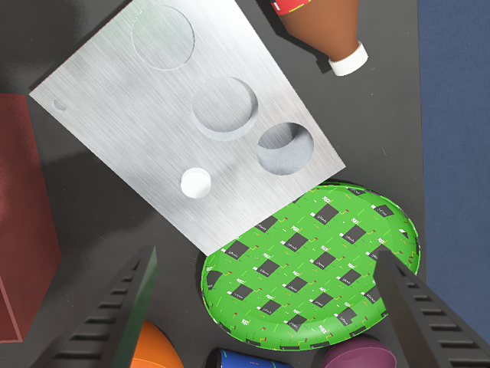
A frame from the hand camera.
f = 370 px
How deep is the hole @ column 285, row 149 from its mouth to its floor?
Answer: 54 millimeters
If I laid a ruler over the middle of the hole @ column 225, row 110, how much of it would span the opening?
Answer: 53 millimeters
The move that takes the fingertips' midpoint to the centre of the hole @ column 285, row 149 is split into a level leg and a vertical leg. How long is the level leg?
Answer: 62 millimeters
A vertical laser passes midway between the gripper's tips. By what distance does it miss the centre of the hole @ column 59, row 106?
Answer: 128 millimeters
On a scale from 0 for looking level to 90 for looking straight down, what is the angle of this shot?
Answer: 59 deg
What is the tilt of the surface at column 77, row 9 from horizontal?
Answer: 0 deg
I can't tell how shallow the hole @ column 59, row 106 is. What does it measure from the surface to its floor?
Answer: 5 millimeters
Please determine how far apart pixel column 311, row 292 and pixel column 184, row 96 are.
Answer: 334 millimeters
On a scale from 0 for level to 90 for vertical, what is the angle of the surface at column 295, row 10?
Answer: 42 deg
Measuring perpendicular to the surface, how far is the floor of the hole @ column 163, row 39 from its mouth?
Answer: 3 millimeters
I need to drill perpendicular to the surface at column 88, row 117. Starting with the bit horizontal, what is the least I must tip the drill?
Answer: 90 deg
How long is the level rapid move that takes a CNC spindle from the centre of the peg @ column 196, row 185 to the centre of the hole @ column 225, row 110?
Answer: 68 millimeters
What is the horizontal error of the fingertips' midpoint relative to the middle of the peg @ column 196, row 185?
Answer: 74 millimeters
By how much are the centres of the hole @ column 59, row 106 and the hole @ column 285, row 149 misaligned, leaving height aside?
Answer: 179 millimeters
